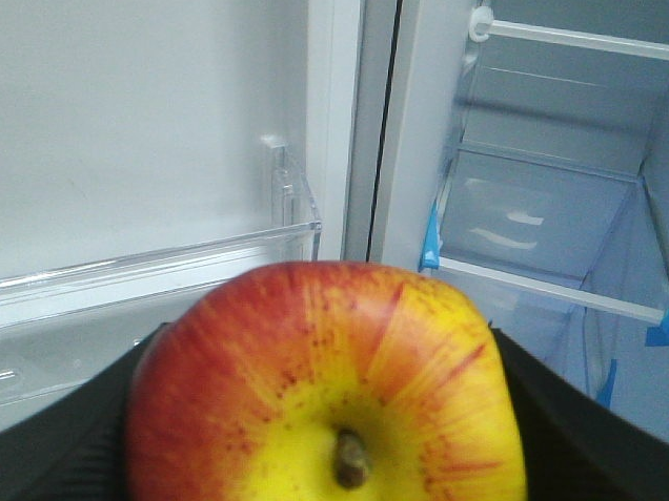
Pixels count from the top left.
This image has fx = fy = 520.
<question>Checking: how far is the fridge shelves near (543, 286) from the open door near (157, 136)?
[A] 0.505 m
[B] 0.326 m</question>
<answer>A</answer>
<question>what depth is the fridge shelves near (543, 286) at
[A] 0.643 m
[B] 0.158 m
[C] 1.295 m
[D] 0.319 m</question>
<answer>A</answer>
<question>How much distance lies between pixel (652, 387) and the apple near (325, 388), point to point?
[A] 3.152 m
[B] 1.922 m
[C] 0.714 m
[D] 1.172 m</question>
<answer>C</answer>
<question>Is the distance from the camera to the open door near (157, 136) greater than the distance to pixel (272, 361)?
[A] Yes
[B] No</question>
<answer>A</answer>
